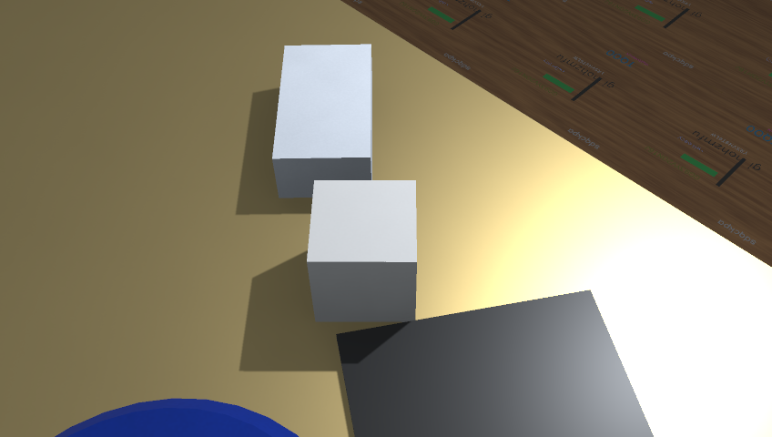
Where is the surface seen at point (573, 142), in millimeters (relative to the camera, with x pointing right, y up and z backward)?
(288, 116, -1268)

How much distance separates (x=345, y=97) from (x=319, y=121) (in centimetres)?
1.7

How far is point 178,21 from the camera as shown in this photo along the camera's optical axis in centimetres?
40.6

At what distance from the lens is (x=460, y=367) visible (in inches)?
10.95

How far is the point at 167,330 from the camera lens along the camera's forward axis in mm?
292

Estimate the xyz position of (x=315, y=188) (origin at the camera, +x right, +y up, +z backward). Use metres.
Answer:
(-0.024, 0.011, -0.287)

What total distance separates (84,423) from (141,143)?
216mm

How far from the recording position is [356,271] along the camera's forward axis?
0.887 feet

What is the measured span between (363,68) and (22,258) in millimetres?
154

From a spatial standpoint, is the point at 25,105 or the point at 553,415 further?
the point at 25,105

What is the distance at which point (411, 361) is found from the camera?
0.280m

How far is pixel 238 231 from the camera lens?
321 mm

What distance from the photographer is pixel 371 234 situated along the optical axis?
27.3 cm

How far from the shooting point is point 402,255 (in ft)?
0.878

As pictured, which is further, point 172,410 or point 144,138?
point 144,138

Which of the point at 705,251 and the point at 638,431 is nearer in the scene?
the point at 638,431

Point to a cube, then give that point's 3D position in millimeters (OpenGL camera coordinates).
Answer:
[363, 250], at (-7, -10, -269)

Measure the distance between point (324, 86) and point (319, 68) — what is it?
1.2cm
